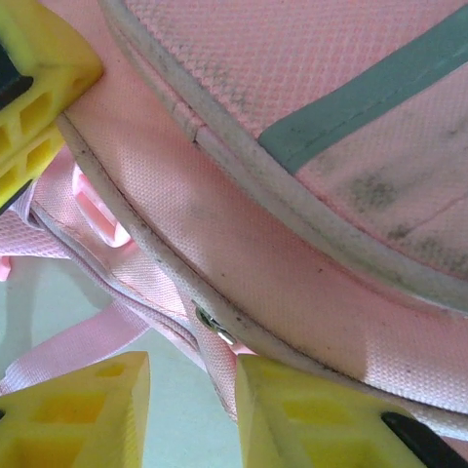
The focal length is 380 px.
In image pixels, stepping by dx = x of the grey strip at [303, 134] minus x of the pink strap at [102, 335] moves you which way, left or right?
Right.
To bring the camera into contact with one of the pink strap at [102, 335] or the grey strip at [303, 134], which needs more travel?
The pink strap.
Two claims: the grey strip at [303, 134] is to the left of the pink strap at [102, 335], or the grey strip at [303, 134] is to the right of the pink strap at [102, 335], from the camera's view. Which direction appears in the true claim: left or right?
Right.
If someone denied that the grey strip at [303, 134] is nearer the camera than the pink strap at [102, 335], would they be wrong or right?
Wrong.
